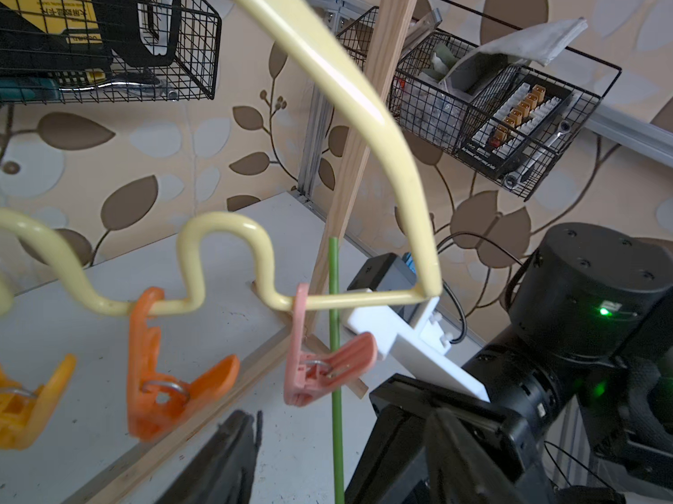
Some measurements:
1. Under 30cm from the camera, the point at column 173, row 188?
No.
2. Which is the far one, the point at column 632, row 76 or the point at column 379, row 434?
The point at column 632, row 76.
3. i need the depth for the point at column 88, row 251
Approximately 52.8cm.
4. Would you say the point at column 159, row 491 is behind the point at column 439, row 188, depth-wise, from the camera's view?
No.
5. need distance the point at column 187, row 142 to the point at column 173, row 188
Approximately 8.7cm.
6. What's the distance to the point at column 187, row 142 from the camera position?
Approximately 55.9cm.
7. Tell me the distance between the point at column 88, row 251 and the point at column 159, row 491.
Approximately 38.9cm.
